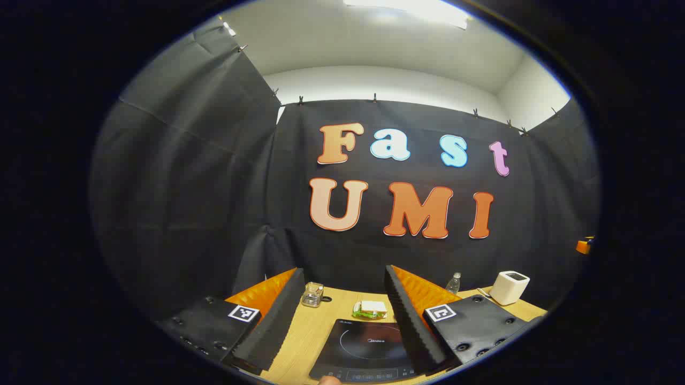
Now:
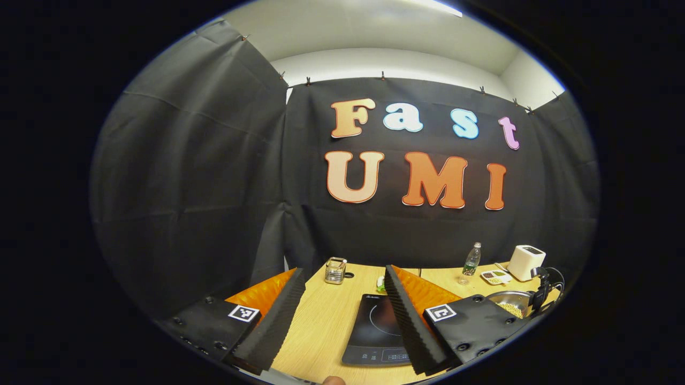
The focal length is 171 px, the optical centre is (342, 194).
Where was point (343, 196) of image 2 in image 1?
[325, 223]
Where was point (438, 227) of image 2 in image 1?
[419, 256]
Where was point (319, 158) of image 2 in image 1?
[304, 183]
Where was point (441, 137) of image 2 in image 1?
[428, 166]
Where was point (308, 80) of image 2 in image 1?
[300, 99]
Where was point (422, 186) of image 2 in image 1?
[405, 217]
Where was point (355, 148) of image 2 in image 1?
[339, 176]
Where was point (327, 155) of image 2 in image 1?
[312, 181]
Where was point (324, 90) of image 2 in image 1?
[314, 111]
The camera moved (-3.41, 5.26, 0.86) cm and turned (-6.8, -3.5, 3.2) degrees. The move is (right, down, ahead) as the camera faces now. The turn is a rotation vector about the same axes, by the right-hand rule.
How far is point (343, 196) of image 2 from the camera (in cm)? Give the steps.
Match in image 1: (325, 223)
Lens distortion: small
With the camera's turn undone = (325, 223) rotated by (6.8, 3.5, -3.2) degrees = (337, 203)
Parallax in y = 203 - 196 = 7 px, too small to triangulate
Depth by eye ≈ 86.6 cm
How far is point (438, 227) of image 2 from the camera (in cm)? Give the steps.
Match in image 1: (419, 256)
Lens distortion: too large to triangulate
Depth by eye ≈ 74.9 cm
